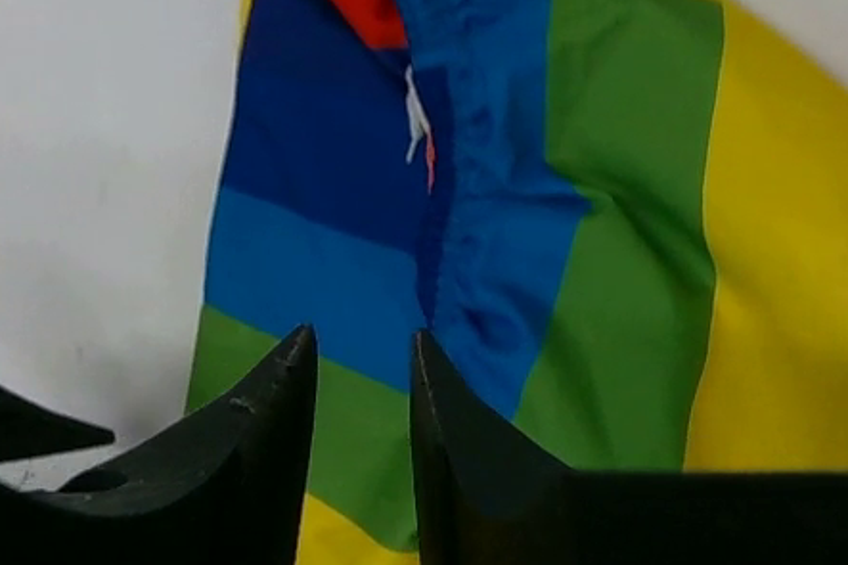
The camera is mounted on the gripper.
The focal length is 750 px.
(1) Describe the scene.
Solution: A colourful striped cloth lies partly folded on a pale surface, with bands of navy, blue, green and yellow and a bit of red at the top. Dark, pointed gripper fingers reach in from the bottom of the view, and another dark pointed shape is at the left edge.
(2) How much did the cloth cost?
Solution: I can't tell the cloth's price from a photo.
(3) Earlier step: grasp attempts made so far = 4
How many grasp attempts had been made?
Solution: 4 grasp attempts had been made.
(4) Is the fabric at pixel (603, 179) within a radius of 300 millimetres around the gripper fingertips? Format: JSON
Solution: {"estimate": true}
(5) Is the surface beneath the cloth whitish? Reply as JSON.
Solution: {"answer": "yes"}
